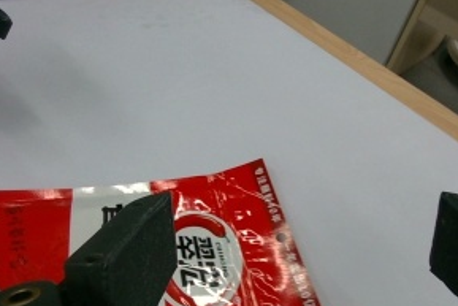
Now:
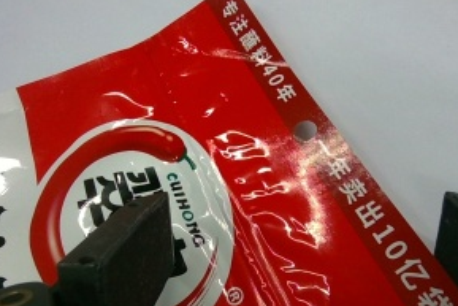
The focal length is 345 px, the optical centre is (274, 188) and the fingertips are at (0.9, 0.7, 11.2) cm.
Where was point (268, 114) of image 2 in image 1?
[266, 226]
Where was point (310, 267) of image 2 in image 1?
[271, 295]
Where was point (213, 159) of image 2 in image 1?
[237, 240]
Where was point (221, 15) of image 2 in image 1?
[254, 173]
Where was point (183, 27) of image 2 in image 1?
[234, 173]
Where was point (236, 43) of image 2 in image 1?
[258, 188]
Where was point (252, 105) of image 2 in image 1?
[260, 220]
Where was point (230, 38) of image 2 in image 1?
[256, 185]
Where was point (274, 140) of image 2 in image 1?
[267, 238]
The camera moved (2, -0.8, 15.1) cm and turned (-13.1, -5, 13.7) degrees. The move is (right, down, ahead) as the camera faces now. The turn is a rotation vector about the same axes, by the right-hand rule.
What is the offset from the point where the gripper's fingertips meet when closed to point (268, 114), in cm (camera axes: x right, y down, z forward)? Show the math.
Match in image 1: (266, 226)
Lens distortion: small
Corrected for the turn = (266, 226) rotated by (13.1, 5, -13.7) degrees = (296, 145)
Disparity in y = 145 − 114 = 31 px
Pixels from centre = 145 − 188 = -43 px
Depth = (focal length × move down − pixels from centre × move ahead) ÷ disparity = (345 × (-0.8) − (-43) × 15.1) ÷ 31 = (-276 − (-649.3)) ÷ 31 = 373.3 ÷ 31 = 12.0 cm
Right of the camera = (x − centre x) × depth ÷ focal length = (268 − 274) × 12.0 ÷ 345 = -0.2 cm
Down from the camera = (y − centre y) × depth ÷ focal length = (114 − 188) × 12.0 ÷ 345 = -2.6 cm
Offset = (right, down, depth) − fingertips = (-0.2, -2.6, 12.0) − (0.9, 0.7, 11.2) = (-1.1, -3.3, 0.8) cm
Between the fingers? no
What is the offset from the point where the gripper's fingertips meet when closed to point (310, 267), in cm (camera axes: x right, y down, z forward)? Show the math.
Match in image 1: (271, 295)
Lens distortion: small
Corrected for the turn = (271, 295) rotated by (13.1, 5, -13.7) degrees = (316, 208)
Disparity in y = 208 − 267 = -59 px
Pixels from centre = 208 − 188 = 20 px
Depth = (focal length × move down − pixels from centre × move ahead) ÷ disparity = (345 × (-0.8) − 20 × 15.1) ÷ (-59) = (-276 − 302) ÷ (-59) = -578 ÷ (-59) = 9.8 cm
Right of the camera = (x − centre x) × depth ÷ focal length = (310 − 274) × 9.8 ÷ 345 = 1.0 cm
Down from the camera = (y − centre y) × depth ÷ focal length = (267 − 188) × 9.8 ÷ 345 = 2.2 cm
Offset = (right, down, depth) − fingertips = (1.0, 2.2, 9.8) − (0.9, 0.7, 11.2) = (0.1, 1.5, -1.4) cm
Between the fingers? maybe
